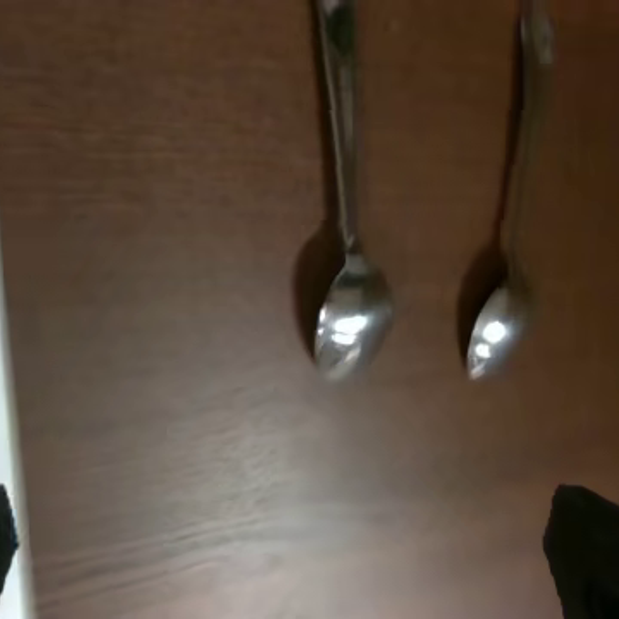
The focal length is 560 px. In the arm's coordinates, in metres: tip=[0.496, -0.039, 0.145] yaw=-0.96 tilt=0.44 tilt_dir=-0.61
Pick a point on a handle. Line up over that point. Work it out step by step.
Handle: at (341, 31)
Going straight down, the gripper lands at: (127, 298)
Error right in the picture ≈ 0.093 m
Error up in the picture ≈ 0.106 m
Picture right, in the arm's axes = (cos(yaw), sin(yaw)) = (cos(-0.96), sin(-0.96)) = (0.574, -0.819)
Picture up, in the arm's axes = (-sin(yaw), cos(yaw)) = (0.819, 0.574)
Move = error right × picture right + error up × picture up = 0.093 × (0.574, -0.819) + 0.106 × (0.819, 0.574) = (0.140, -0.015) m
New position = tip + move = (0.496, -0.039) + (0.140, -0.015) = (0.636, -0.054) m
Distance to move = √(0.140² + (-0.015)²) = 0.141 m
Lined up before the move (within 0.02 m)? 0.141 ≥ 0.02, so no
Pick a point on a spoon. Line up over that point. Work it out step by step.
Spoon: at (356, 310)
Going straight down, the gripper lands at: (127, 298)
Error right in the picture ≈ 0.104 m
Error up in the picture ≈ -0.014 m
Picture right, in the arm's axes = (cos(yaw), sin(yaw)) = (cos(-0.96), sin(-0.96)) = (0.574, -0.819)
Picture up, in the arm's axes = (-sin(yaw), cos(yaw)) = (0.819, 0.574)
Move = error right × picture right + error up × picture up = 0.104 × (0.574, -0.819) + (-0.014) × (0.819, 0.574) = (0.048, -0.093) m
New position = tip + move = (0.496, -0.039) + (0.048, -0.093) = (0.544, -0.132) m
Distance to move = √(0.048² + (-0.093)²) = 0.105 m
Lined up before the move (within 0.02 m)? 0.105 ≥ 0.02, so no
